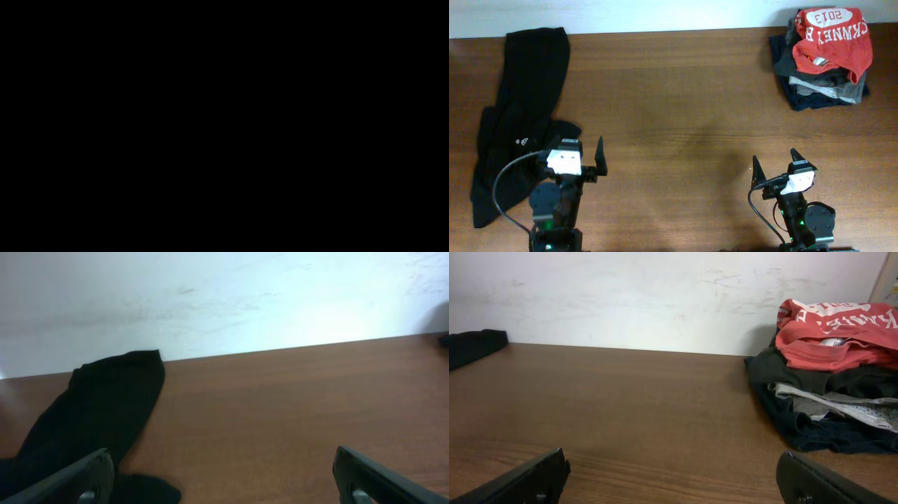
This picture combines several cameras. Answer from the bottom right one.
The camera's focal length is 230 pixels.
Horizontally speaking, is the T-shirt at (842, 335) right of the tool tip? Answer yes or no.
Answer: Yes
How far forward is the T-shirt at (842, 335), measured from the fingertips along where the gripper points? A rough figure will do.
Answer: ~0.26 meters
